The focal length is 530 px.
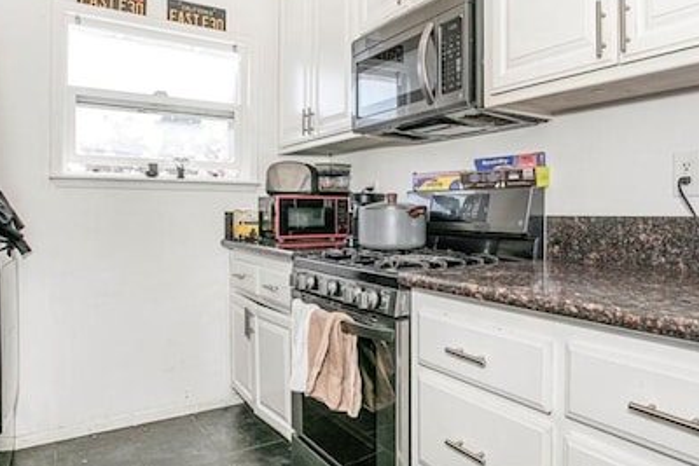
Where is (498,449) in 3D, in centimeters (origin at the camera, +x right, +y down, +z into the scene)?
(35, 50, 121)

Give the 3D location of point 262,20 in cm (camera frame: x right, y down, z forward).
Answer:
(-48, -123, 309)

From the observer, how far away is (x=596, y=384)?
976 millimetres

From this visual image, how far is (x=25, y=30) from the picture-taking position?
2.60 meters

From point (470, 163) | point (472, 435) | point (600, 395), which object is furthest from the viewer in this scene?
point (470, 163)

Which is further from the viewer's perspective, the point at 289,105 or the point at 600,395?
the point at 289,105

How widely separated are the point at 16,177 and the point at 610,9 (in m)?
2.55

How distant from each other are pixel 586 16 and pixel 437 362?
986 millimetres

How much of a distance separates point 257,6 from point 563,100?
2.12 meters

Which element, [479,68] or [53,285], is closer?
[479,68]

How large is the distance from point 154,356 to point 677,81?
8.74 ft

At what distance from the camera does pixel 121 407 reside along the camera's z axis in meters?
2.84

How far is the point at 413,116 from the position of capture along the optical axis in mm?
1903

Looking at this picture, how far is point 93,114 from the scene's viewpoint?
280 cm

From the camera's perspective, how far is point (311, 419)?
6.48 feet

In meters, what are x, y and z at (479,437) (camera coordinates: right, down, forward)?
(0.32, 0.49, 1.27)

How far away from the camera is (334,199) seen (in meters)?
2.76

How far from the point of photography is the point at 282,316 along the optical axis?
2299 mm

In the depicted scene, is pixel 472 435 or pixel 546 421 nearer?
pixel 546 421

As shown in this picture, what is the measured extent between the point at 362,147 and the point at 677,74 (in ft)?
5.95

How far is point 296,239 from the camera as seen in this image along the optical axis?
8.46ft

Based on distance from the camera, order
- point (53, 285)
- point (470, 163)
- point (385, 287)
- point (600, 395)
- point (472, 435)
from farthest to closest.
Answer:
point (53, 285) → point (470, 163) → point (385, 287) → point (472, 435) → point (600, 395)

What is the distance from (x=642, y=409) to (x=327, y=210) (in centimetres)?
200
